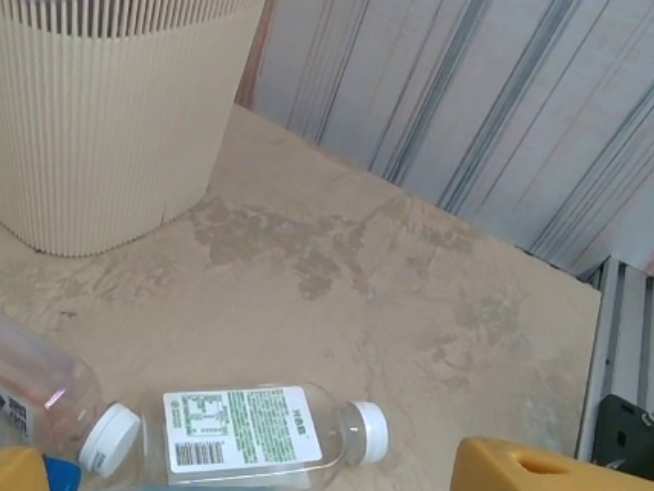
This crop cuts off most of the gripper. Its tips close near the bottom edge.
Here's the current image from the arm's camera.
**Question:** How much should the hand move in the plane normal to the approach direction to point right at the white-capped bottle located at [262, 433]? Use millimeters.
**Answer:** right by 11 millimeters, down by 189 millimeters

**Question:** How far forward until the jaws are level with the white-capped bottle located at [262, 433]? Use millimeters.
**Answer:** 209 millimeters

